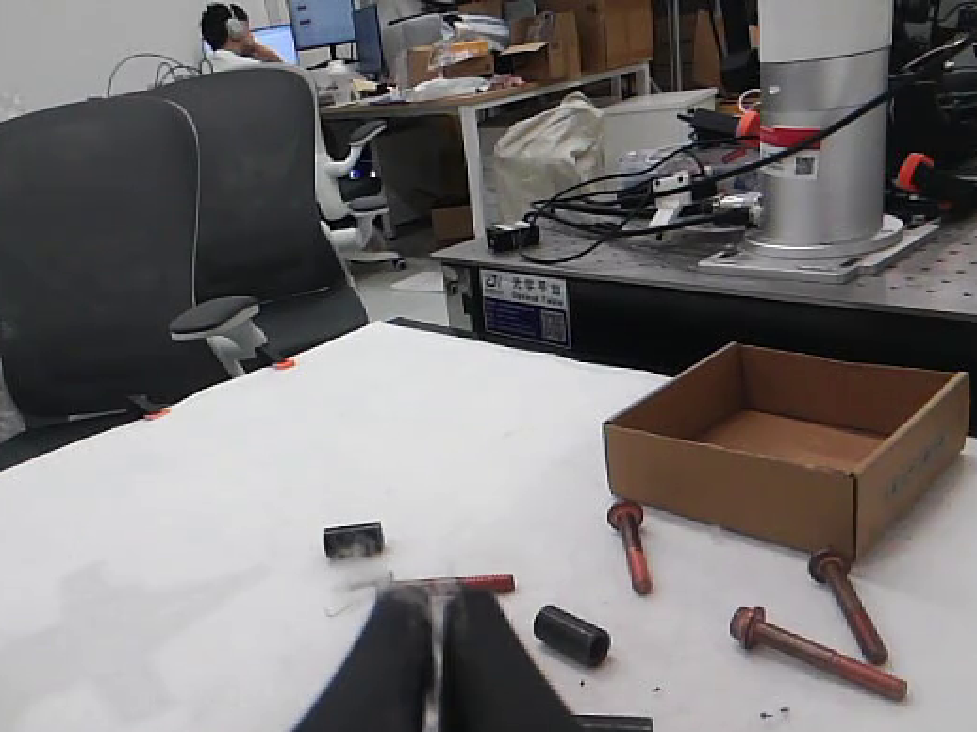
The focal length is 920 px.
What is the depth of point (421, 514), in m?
0.593
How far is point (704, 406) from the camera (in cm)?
62.7
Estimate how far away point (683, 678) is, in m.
0.417
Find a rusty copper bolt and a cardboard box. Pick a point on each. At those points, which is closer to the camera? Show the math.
Rusty copper bolt: pixel (753, 631), depth: about 42.6 cm
Cardboard box: pixel (778, 438), depth: about 60.5 cm
Compare the depths: 42.6 < 60.5
Closer: rusty copper bolt
